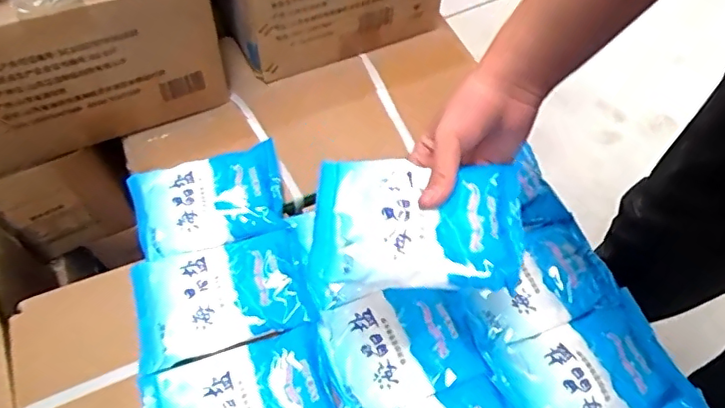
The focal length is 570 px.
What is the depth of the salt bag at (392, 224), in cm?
45.4
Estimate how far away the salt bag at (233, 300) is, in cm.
57.0
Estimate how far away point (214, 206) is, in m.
0.618
